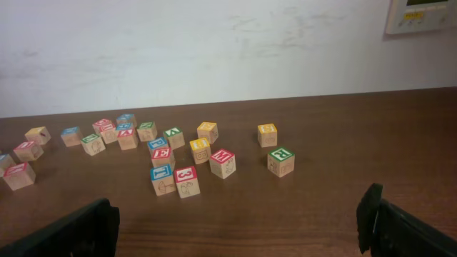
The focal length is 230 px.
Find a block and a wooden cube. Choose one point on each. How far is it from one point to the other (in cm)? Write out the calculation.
Block: at (281, 156), depth ≈ 35.0 cm
Wooden cube: at (223, 165), depth ≈ 35.1 cm
Difference in the image plane ≈ 8.9 cm
Depth difference = 35.1 - 35.0 = 0.1 cm
Distance = √(difference in the image plane² + depth difference²) = √(8.9² + 0.1²) = 8.9 cm
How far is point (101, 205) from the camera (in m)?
0.082
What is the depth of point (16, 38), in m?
0.575
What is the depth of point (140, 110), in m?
0.641
